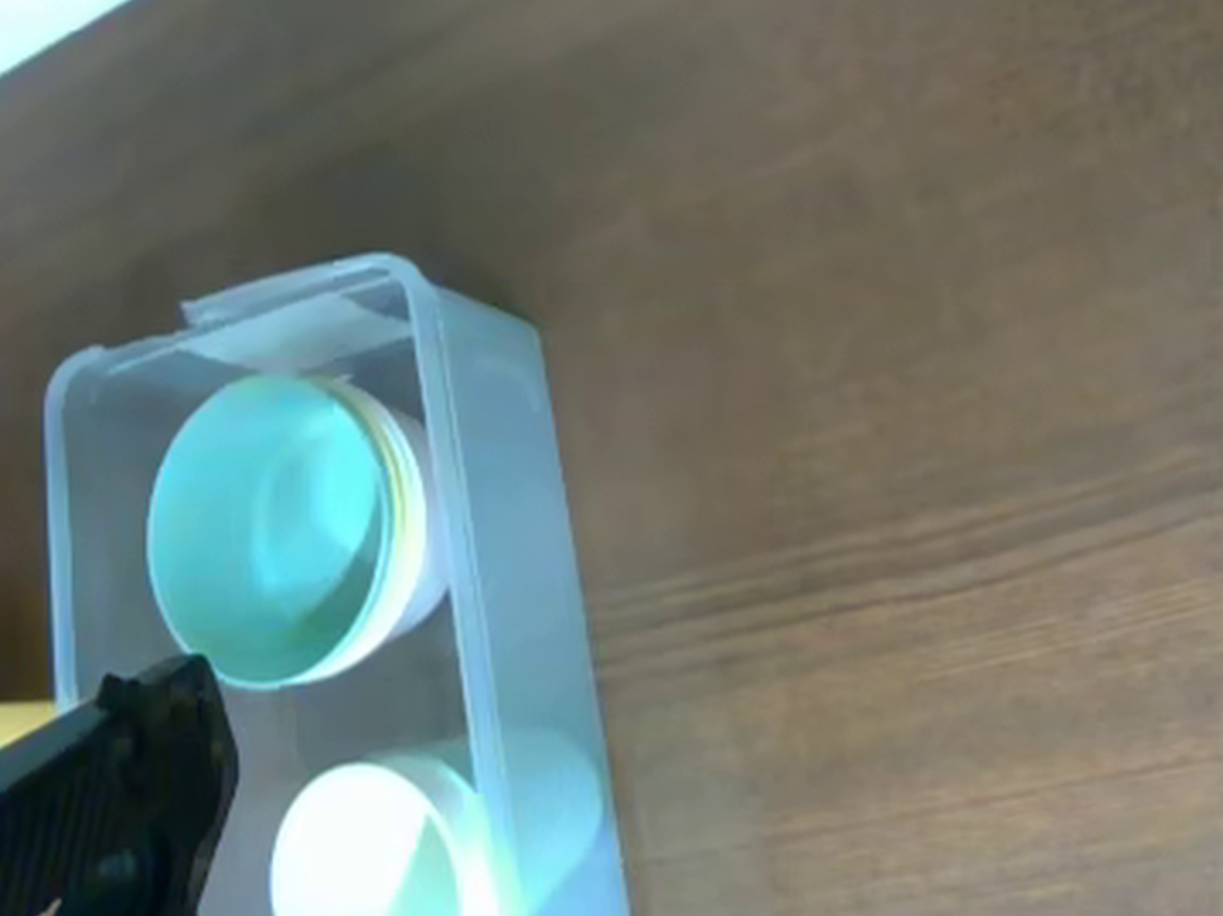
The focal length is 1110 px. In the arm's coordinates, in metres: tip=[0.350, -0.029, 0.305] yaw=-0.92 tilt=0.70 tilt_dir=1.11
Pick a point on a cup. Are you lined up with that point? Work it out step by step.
Cup: at (298, 556)
Where the gripper would land if lowered straight down: (1077, 569)
Offset right in the picture ≈ -0.321 m
Offset up in the picture ≈ -0.001 m
Picture right, in the arm's axes = (cos(yaw), sin(yaw)) = (cos(-0.92), sin(-0.92)) = (0.606, -0.796)
Picture up, in the arm's axes = (-sin(yaw), cos(yaw)) = (0.796, 0.606)
Move = offset right × picture right + offset up × picture up = -0.321 × (0.606, -0.796) + (-0.001) × (0.796, 0.606) = (-0.195, 0.255) m
Goal = tip + move = (0.350, -0.029) + (-0.195, 0.255) = (0.155, 0.226) m
Length of the move = √((-0.195)² + 0.255²) = 0.321 m
Lined up (within 0.02 m)? 0.321 ≥ 0.02, so no
